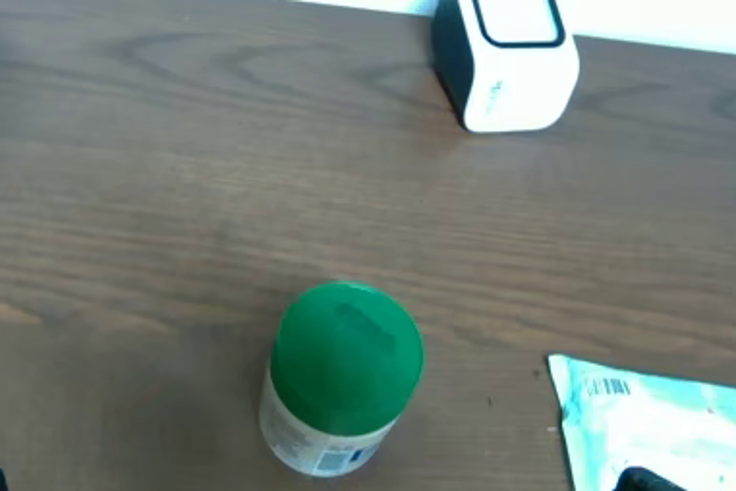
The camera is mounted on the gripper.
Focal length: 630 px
### On a centred gripper, which side is a bumper pad against the pale blue-and-white sachet packet at (671, 426) least needed, right or left?
Left

### To shift a digital zoom from framing the round green lid to framing the pale blue-and-white sachet packet at (671, 426), which horizontal direction must the view pan in the image, left or right?
Right

### Zoomed in at the top of this image and scrolling down, which of the pale blue-and-white sachet packet at (671, 426) or the round green lid comes into view first?
The round green lid

